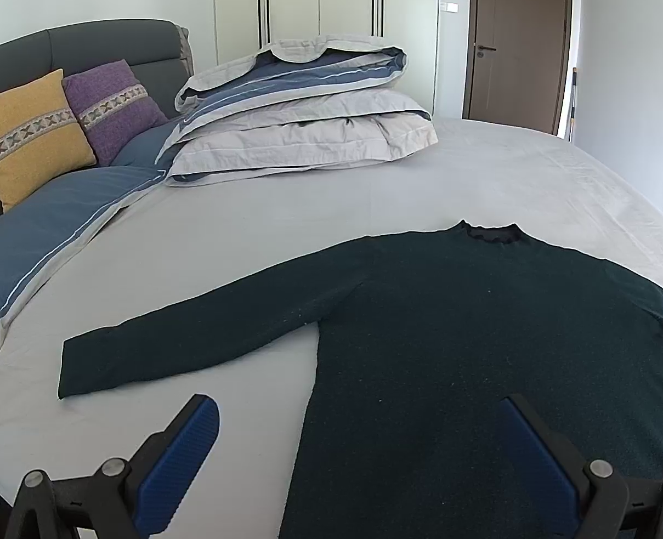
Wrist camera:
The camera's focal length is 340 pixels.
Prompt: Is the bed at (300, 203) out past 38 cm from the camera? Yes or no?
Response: Yes.

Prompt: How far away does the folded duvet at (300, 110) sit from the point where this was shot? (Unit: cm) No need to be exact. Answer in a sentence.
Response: The folded duvet at (300, 110) appears at a camera distance of 78 cm.

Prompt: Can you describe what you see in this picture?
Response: A dark long-sleeved top is spread out on a bed with a pale sheet, with folded bedding and yellow and purple cushions behind it, a brown door in the background, and my gripper's two fingers at the bottom.

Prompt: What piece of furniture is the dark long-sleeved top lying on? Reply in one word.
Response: Bed

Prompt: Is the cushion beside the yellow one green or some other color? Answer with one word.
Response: Purple

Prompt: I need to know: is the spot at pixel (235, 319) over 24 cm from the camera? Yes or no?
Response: Yes.

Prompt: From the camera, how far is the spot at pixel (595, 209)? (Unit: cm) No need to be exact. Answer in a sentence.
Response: The spot at pixel (595, 209) sits 61 cm from the camera.

